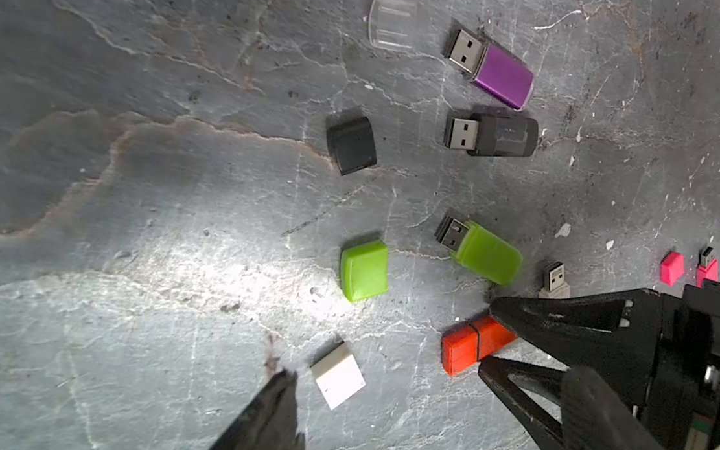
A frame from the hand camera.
Prompt: Can you tell if the point at (418,32) is more than 380 mm away from the camera? Yes or no?
Response: No

Prompt: I'm checking: the point at (325,190) further than 90 mm from the camera? Yes or no?
Response: Yes

Prompt: i need the depth for the point at (645,445)
In mm, please.
Response: Around 66 mm

